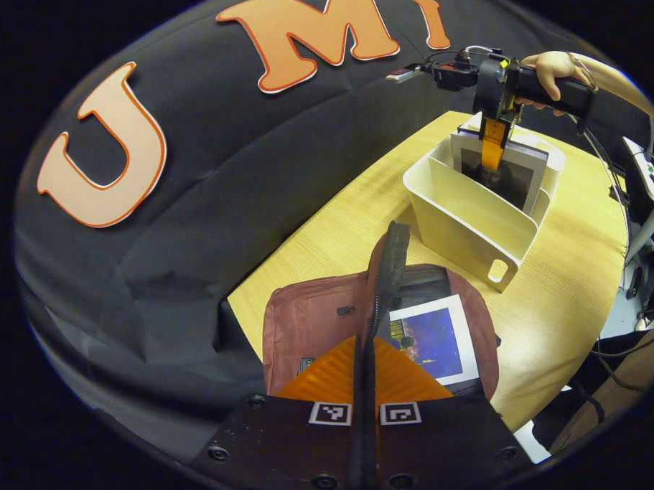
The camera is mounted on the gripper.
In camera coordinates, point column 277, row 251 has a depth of 66.5 cm.
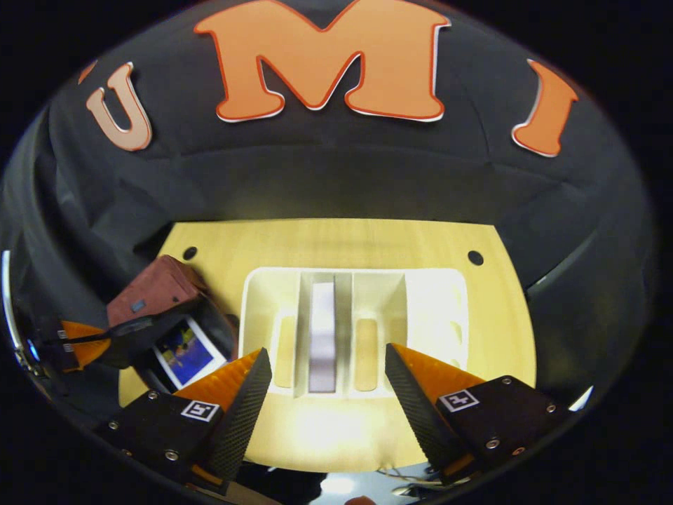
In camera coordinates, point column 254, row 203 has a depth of 51.0 cm.
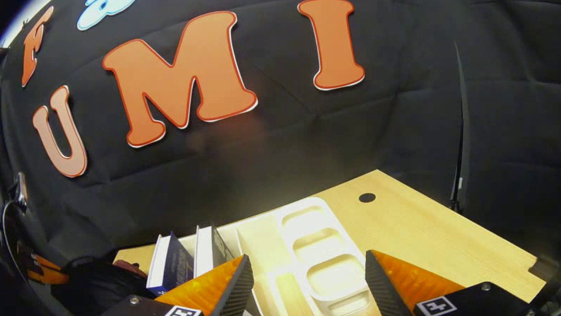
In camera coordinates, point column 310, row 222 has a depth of 40.4 cm.
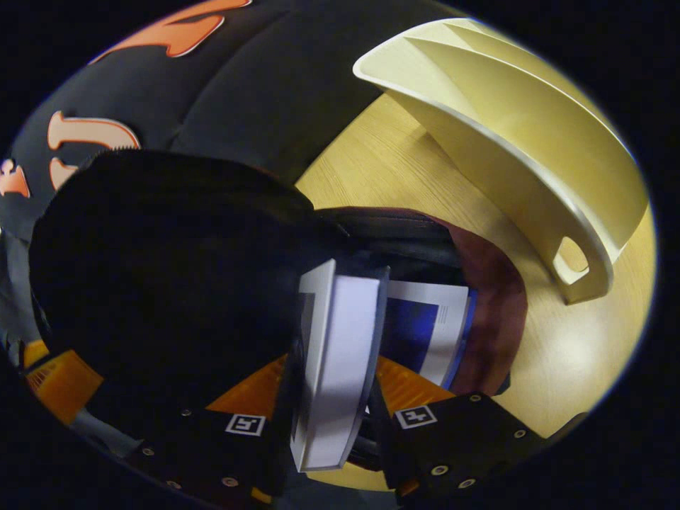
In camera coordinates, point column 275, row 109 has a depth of 30.4 cm.
